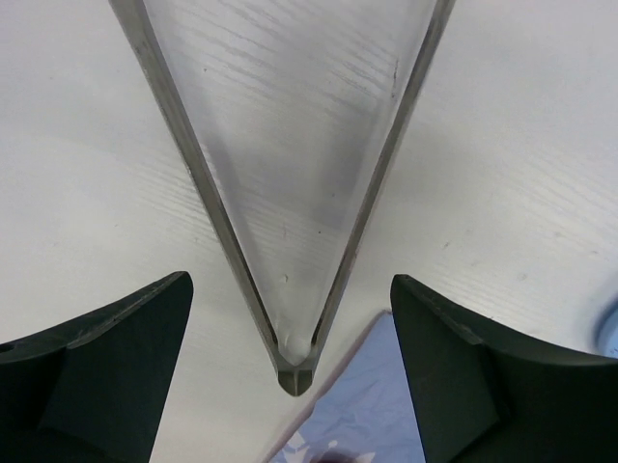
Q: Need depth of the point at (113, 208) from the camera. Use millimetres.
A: approximately 192 mm
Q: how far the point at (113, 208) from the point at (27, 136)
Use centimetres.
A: approximately 5.0 cm
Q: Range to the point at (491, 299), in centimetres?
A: approximately 21.5 cm
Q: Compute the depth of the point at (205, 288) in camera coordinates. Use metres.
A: approximately 0.212 m
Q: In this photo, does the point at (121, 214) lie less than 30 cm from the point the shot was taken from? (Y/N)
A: Y
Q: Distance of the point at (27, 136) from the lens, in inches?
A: approximately 7.0 in
